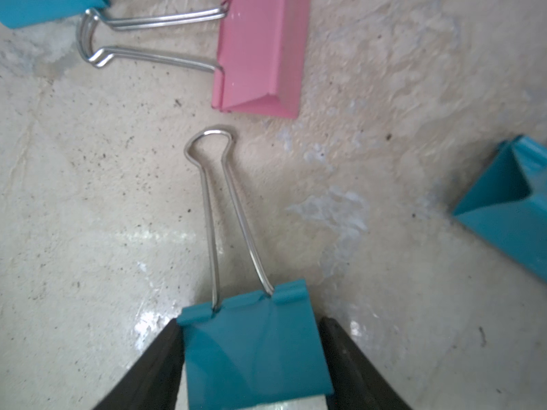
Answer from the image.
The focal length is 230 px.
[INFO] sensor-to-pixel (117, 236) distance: 10.1 centimeters
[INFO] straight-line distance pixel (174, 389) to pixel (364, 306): 7.6 centimeters
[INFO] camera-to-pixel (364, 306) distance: 10.0 centimeters
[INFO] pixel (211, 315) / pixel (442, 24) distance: 13.3 centimeters
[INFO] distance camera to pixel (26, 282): 10.4 centimeters
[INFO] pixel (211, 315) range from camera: 8.1 centimeters
